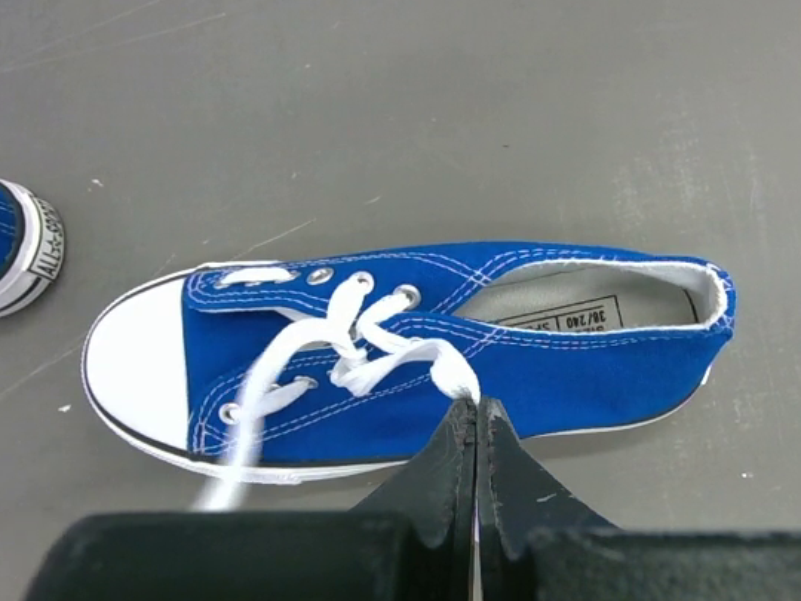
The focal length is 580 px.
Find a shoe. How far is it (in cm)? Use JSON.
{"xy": [25, 221], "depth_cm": 26.6}
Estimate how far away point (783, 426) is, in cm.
22.7
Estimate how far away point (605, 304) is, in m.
0.22
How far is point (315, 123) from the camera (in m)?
0.28
